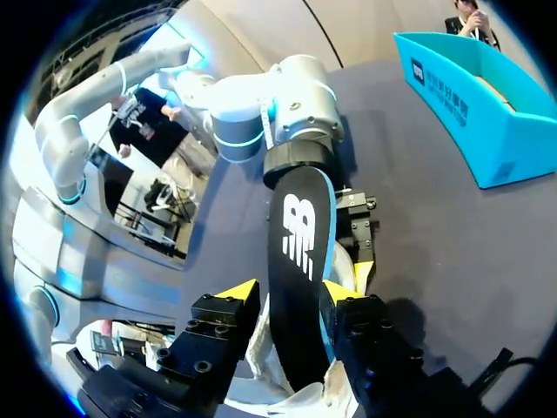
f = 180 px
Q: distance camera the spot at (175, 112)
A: 103.0 cm
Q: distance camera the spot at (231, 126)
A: 25.5 cm
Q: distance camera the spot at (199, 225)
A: 45.3 cm
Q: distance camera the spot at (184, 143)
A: 118.7 cm
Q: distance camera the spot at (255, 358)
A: 12.0 cm
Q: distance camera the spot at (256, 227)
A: 34.1 cm
